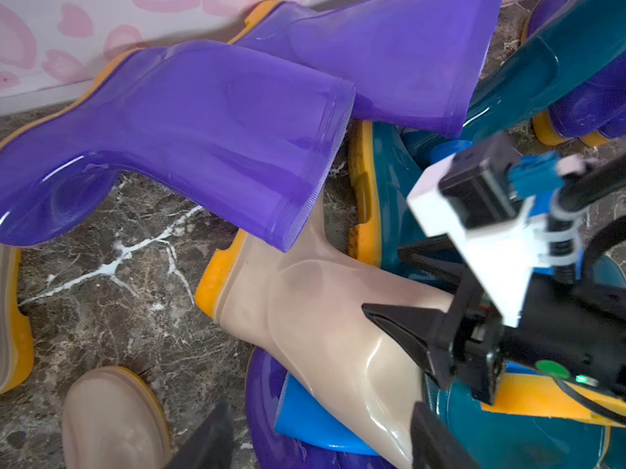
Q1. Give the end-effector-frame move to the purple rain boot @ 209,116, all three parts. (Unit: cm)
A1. left by 10.8 centimetres, up by 7.5 centimetres, forward by 24.4 centimetres

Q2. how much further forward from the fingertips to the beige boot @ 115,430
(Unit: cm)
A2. approximately 10.4 centimetres

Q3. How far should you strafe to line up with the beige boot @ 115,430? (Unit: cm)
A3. left by 18.9 centimetres

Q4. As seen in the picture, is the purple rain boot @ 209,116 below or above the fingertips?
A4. above

